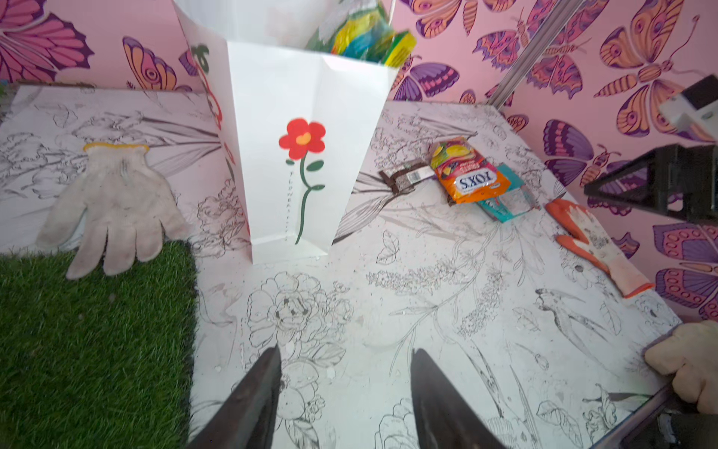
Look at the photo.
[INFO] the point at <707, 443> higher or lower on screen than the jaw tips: lower
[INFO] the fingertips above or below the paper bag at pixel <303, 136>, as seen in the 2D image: below
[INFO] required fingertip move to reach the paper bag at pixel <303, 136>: 3.2 cm left; 5.1 cm up; 15.6 cm forward
